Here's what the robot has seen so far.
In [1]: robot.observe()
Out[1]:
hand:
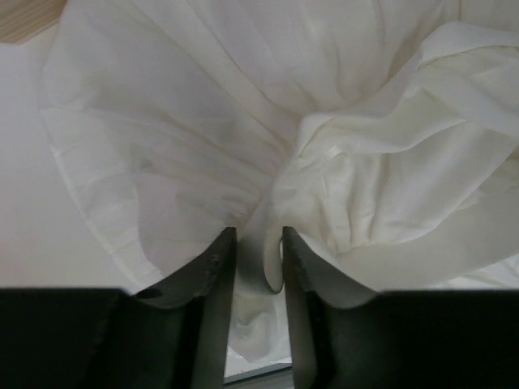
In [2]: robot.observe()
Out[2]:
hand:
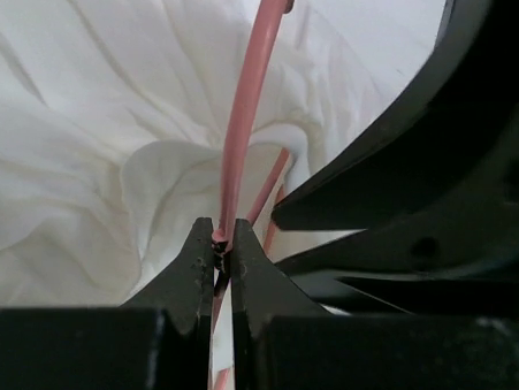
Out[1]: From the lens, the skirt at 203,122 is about 18.7 cm away.
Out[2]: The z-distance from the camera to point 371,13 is 38.9 cm.
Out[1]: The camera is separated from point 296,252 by 10.8 cm.
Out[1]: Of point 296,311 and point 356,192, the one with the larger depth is point 356,192.
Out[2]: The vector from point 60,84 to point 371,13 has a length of 27.7 cm.
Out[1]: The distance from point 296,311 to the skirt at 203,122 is 13.4 cm.
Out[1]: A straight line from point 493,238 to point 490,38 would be 10.3 cm long.
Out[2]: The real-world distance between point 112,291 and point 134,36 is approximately 14.6 cm.
